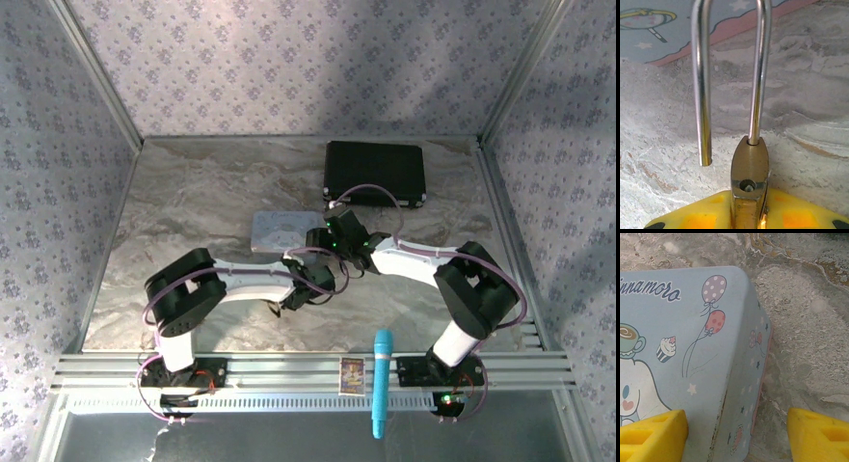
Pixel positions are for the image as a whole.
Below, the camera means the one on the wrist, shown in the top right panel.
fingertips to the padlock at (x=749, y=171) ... 0.029 metres
